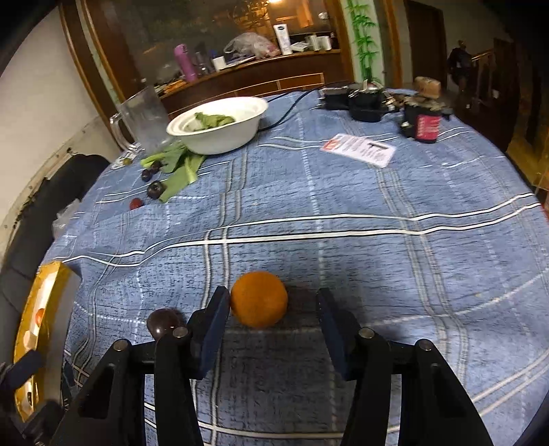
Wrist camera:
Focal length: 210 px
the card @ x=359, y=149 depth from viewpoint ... 222 millimetres
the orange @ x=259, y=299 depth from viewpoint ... 111 millimetres
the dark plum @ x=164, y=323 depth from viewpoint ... 124 millimetres
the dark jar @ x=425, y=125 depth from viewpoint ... 189 millimetres
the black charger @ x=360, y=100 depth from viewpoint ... 239 millimetres
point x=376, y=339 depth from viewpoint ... 66 millimetres
